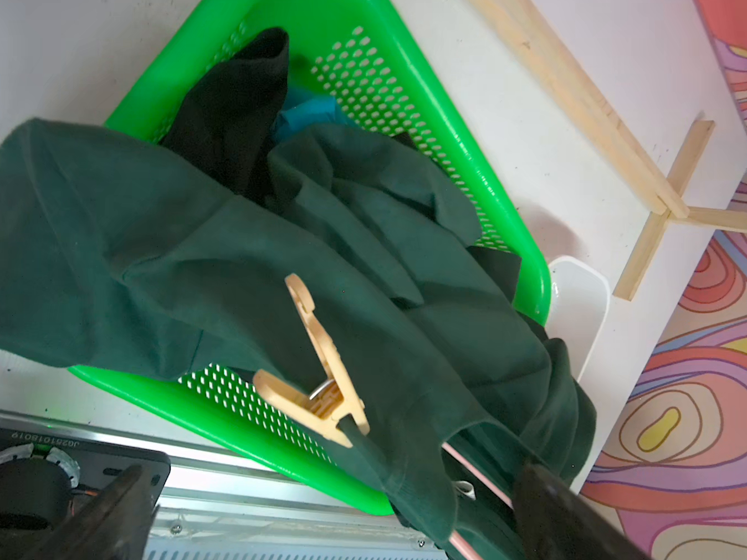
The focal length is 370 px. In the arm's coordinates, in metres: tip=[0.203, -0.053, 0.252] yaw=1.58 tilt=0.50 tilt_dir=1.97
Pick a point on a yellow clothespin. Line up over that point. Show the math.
Yellow clothespin: pixel (343, 402)
Going straight down, the gripper lands at: (197, 264)
Offset right in the image: about 0.024 m
Offset up in the image: about -0.006 m
Image right, in the arm's axes = (cos(yaw), sin(yaw)) = (cos(1.58), sin(1.58)) = (-0.009, 1.000)
Image up, in the arm's axes = (-sin(yaw), cos(yaw)) = (-1.000, -0.009)
Move = offset right * image right + offset up * image up = 0.024 * (-0.009, 1.000) + (-0.006) * (-1.000, -0.009) = (0.006, 0.024) m
New position = tip + move = (0.203, -0.053) + (0.006, 0.024) = (0.209, -0.029) m
Distance to move = sqrt(0.006^2 + 0.024^2) = 0.025 m
Lined up before the move (within 0.02 m)? 0.025 >= 0.02, so no
